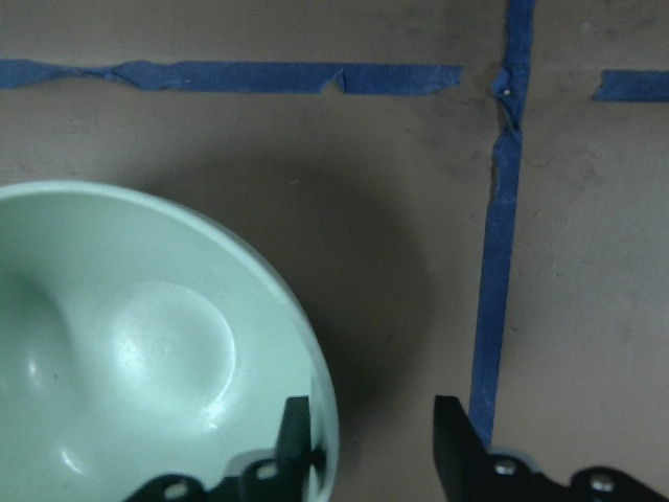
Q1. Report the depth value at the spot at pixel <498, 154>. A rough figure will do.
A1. Approx. 165 millimetres.

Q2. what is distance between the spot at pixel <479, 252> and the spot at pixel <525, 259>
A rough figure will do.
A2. Approx. 16 millimetres.

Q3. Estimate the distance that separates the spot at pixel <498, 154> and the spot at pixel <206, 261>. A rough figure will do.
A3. Approx. 104 millimetres.

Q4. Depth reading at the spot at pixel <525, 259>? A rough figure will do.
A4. Approx. 172 millimetres.

